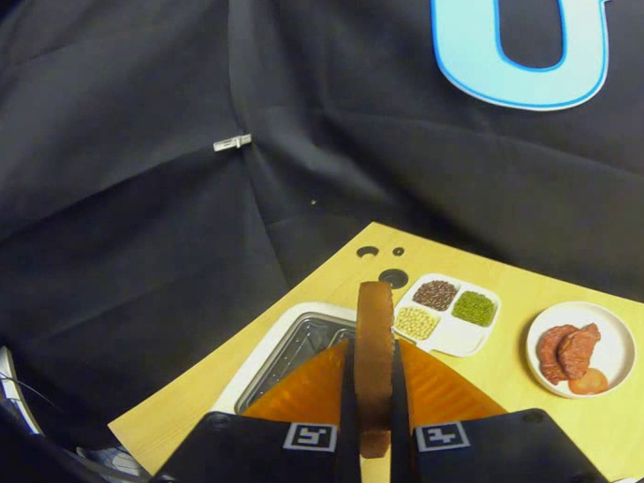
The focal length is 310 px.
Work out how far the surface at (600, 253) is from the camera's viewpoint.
The surface at (600, 253) lies at roughly 39.1 cm from the camera.
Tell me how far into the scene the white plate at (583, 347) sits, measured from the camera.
The camera sees the white plate at (583, 347) at a depth of 29.4 cm.
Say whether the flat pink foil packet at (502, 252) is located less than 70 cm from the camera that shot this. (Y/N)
This image doesn't seem to have a flat pink foil packet in it.
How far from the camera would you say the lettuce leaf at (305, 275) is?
There isn't a lettuce leaf in this view.
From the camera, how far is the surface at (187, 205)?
The camera depth at the surface at (187, 205) is 71.7 cm.
